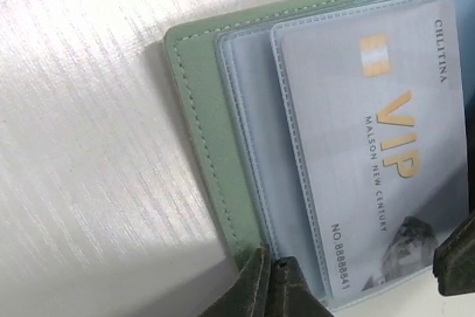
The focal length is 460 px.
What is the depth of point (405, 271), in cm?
15.9
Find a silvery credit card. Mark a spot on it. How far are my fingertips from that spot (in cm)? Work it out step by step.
Where the fingertips would meet: pixel (279, 268), depth ≈ 14.9 cm
Silvery credit card: pixel (370, 73), depth ≈ 13.1 cm
Forward = object depth − fingertip depth = 13.1 − 14.9 = -1.8 cm
Right of the fingertips ≈ 2.7 cm
Down from the fingertips ≈ -5.8 cm
Straight-line distance = √(forward² + right² + down²) = √((-1.8)² + 2.7² + (-5.8)²) = 6.6 cm
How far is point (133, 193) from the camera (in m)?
0.13
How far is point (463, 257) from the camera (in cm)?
12.6
